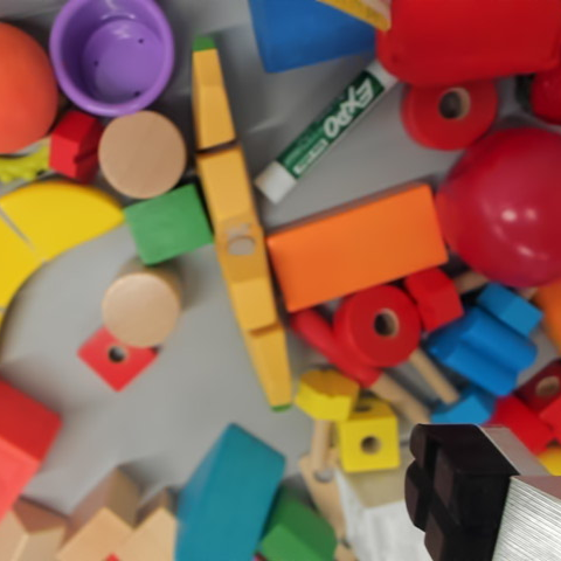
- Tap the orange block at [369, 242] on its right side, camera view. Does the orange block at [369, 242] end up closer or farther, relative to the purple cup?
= closer
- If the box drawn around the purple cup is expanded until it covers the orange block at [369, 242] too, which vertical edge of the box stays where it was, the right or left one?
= left
